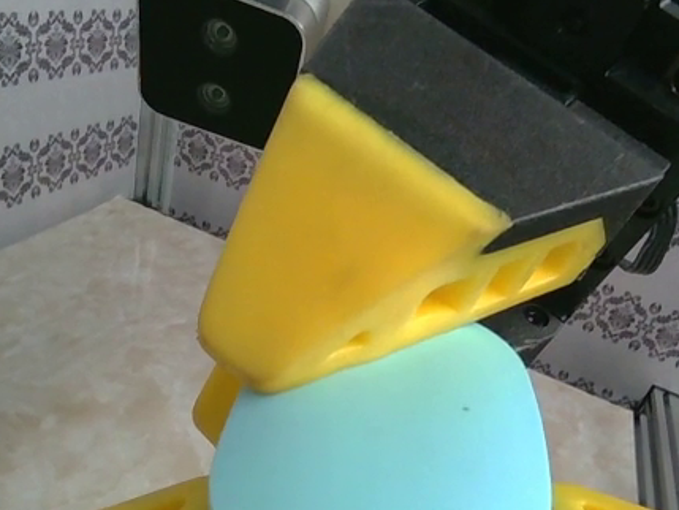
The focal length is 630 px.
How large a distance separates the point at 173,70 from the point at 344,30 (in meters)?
0.08

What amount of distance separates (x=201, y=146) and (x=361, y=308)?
0.83 m

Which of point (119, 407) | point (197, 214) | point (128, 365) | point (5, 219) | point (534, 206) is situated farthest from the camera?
point (197, 214)

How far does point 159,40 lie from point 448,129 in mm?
101

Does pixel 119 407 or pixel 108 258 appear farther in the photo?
pixel 108 258

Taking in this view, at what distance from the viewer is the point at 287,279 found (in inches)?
3.23

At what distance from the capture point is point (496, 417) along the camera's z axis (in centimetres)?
8.3

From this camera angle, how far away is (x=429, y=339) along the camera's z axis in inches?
3.75

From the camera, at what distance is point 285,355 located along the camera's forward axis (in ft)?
0.27

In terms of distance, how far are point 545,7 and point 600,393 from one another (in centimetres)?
75.7

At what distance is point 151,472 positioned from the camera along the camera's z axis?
0.48 meters

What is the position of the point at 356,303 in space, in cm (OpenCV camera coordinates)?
(0.2, 0.6, 7.9)

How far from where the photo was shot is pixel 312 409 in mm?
83

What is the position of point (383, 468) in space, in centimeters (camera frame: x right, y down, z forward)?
(0.5, 2.6, 7.4)

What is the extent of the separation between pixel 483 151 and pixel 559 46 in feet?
0.14

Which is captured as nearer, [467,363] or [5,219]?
[467,363]

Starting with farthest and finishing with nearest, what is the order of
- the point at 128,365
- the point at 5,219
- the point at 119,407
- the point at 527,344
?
the point at 5,219, the point at 128,365, the point at 119,407, the point at 527,344

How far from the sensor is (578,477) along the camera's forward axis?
1.880 ft

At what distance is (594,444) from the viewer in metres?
0.62

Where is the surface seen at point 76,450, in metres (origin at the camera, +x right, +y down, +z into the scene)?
(-0.201, 0.151, 0.483)

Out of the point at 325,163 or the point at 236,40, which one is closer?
the point at 325,163

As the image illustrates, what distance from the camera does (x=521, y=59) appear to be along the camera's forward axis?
110 millimetres
